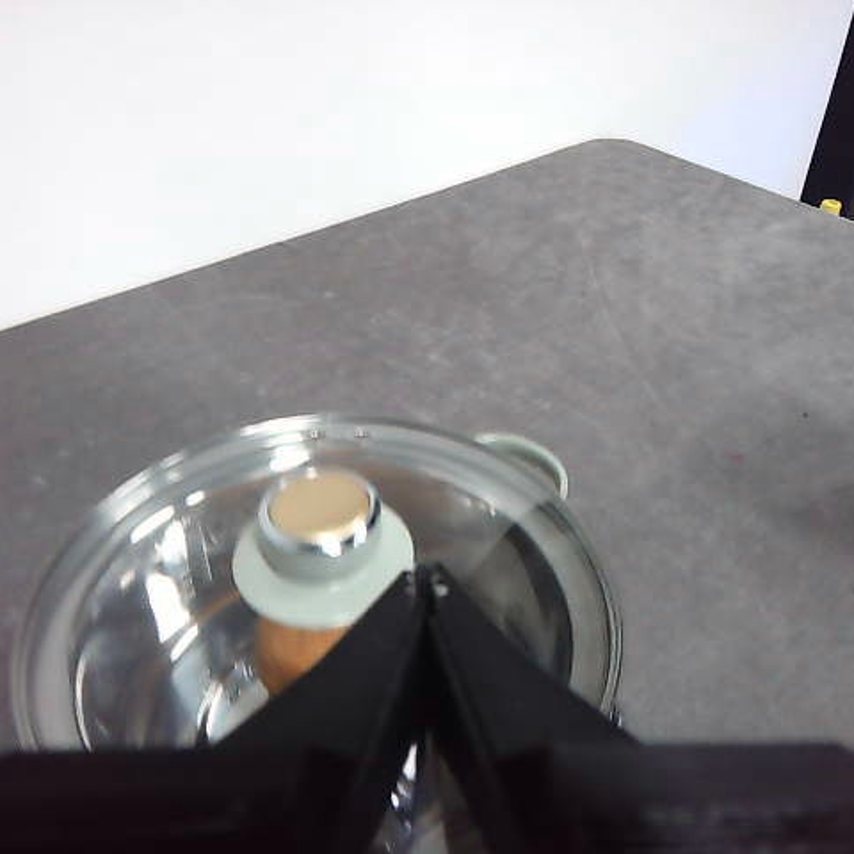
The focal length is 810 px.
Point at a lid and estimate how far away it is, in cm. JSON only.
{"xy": [278, 523], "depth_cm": 29.5}
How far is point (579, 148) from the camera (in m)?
1.146
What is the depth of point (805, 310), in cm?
79.1
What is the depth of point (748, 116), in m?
1.410
